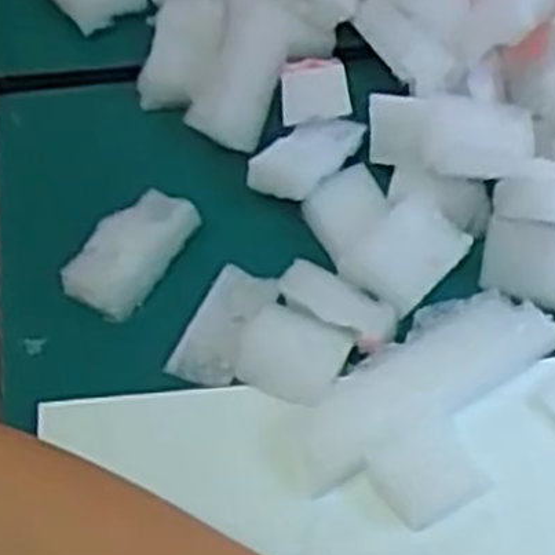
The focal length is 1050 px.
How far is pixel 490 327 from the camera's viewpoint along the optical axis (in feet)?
1.351

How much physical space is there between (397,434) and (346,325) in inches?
2.11

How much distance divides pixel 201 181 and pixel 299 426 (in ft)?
0.432

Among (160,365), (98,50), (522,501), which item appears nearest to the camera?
(522,501)

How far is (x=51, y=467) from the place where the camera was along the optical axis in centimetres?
36.2

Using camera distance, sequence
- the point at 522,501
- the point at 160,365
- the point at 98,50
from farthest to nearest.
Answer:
the point at 98,50 → the point at 160,365 → the point at 522,501

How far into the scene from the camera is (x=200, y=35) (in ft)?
1.659

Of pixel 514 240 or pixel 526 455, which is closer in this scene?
pixel 526 455

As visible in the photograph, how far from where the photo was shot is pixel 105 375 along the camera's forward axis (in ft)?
1.413

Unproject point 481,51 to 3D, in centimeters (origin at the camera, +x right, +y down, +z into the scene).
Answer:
(9.2, -10.0, 48.4)

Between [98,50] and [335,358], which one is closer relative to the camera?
[335,358]

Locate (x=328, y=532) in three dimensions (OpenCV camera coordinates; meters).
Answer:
(0.019, 0.096, 0.389)

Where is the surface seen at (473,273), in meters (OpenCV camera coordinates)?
(0.085, -0.002, 0.453)

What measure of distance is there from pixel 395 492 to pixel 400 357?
5.2 centimetres

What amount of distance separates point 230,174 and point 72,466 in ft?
0.548

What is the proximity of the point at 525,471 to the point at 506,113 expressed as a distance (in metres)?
0.159

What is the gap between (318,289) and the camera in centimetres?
42.6

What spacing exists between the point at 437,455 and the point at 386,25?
20.6 centimetres

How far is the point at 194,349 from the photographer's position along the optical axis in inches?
17.16

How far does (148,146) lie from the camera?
501 mm

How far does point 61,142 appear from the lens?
509mm

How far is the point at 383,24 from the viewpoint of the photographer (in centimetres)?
49.5
